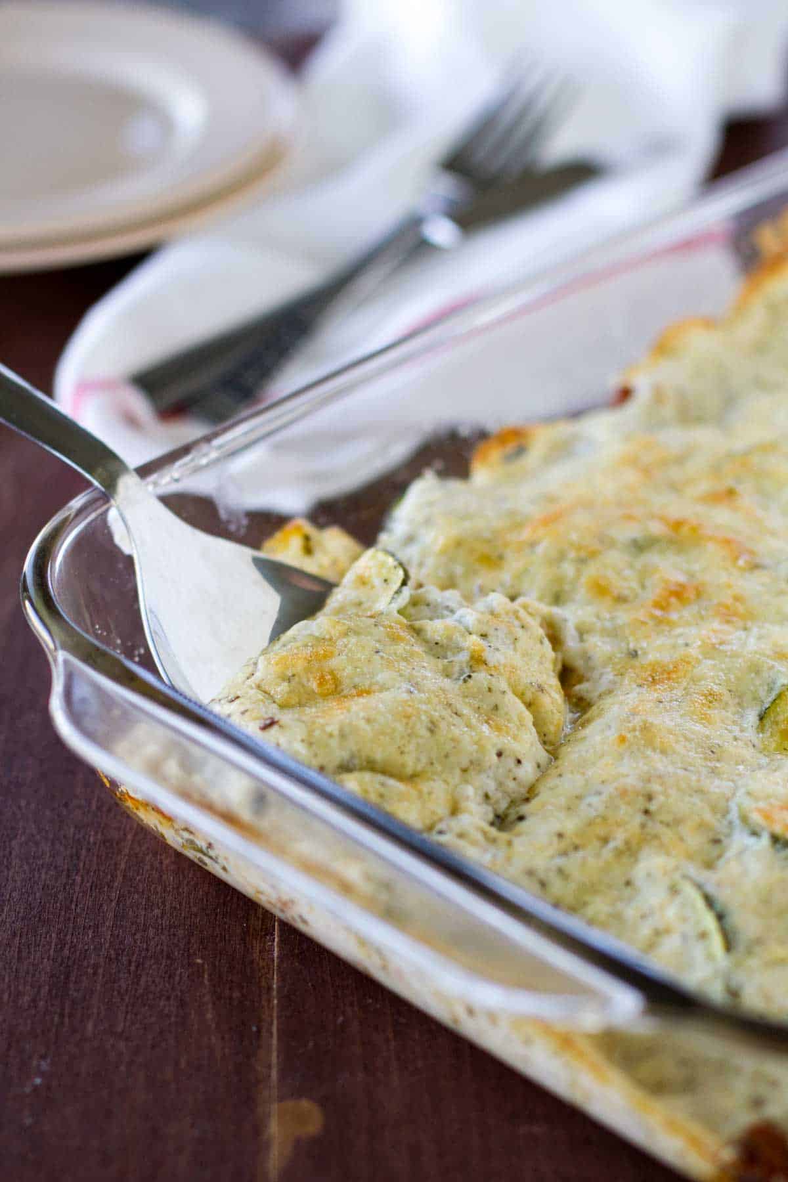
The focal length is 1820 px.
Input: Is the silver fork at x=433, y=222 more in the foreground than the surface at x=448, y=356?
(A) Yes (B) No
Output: (B) No
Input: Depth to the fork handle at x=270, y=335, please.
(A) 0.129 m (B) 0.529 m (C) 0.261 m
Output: (B) 0.529 m
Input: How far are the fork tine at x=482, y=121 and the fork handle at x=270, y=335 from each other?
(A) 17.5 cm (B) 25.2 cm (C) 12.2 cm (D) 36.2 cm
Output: (C) 12.2 cm
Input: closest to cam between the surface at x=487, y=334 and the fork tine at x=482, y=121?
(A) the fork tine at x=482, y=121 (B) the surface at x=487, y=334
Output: (B) the surface at x=487, y=334
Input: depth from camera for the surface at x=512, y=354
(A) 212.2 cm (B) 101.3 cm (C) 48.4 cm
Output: (C) 48.4 cm
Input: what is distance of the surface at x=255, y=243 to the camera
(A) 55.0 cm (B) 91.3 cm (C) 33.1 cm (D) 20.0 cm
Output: (A) 55.0 cm
